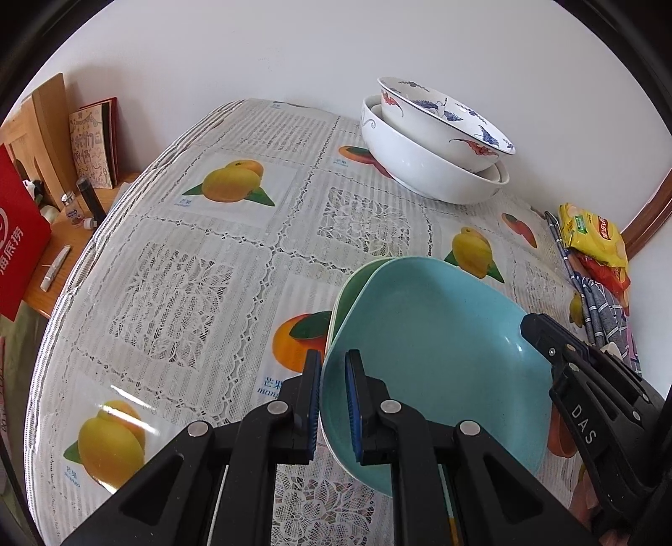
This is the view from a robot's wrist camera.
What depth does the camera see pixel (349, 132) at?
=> 30.9 cm
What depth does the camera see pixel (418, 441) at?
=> 6.1 cm
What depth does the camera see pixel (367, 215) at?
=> 22.7 cm
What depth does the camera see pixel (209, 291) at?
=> 16.0 cm
